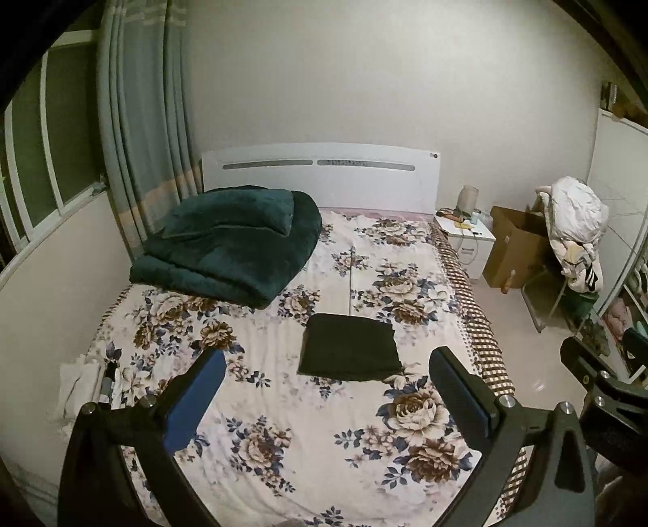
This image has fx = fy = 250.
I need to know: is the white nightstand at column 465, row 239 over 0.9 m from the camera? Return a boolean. True
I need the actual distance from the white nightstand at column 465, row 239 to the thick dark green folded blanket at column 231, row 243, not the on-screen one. 1.48 m
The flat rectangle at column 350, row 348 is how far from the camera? 0.80 m
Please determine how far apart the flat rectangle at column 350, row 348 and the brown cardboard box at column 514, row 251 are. 1.58 m
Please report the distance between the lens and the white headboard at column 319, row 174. 1.65 m
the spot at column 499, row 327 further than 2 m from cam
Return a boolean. False
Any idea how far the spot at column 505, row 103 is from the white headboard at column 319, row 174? 1.60 m
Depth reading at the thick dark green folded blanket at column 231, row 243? 1.02 m
